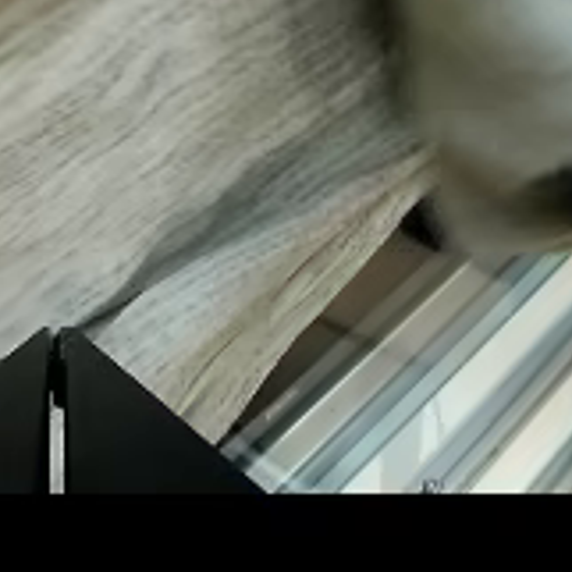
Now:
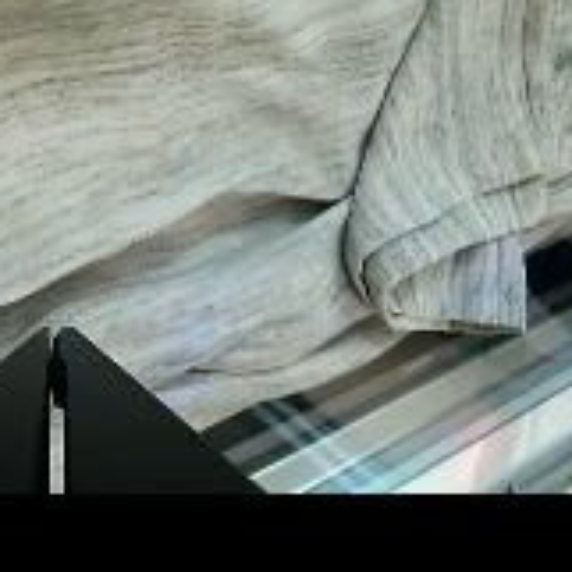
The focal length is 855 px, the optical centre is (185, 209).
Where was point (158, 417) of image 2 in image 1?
on the gripper
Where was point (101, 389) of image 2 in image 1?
on the gripper
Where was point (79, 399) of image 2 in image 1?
on the gripper
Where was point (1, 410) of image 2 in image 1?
on the gripper
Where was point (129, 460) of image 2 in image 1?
on the gripper
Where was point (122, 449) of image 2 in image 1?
on the gripper
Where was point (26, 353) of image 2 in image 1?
on the gripper
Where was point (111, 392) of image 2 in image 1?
on the gripper
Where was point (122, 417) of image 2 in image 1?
on the gripper
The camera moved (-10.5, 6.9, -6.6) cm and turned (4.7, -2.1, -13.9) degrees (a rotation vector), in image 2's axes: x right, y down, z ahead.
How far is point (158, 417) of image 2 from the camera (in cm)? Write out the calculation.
In image 1: it moves with the camera, so can't triangulate
Depth by eye: about 12.1 cm
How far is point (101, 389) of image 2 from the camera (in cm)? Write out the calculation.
In image 1: it moves with the camera, so can't triangulate
Depth by eye: about 13.0 cm
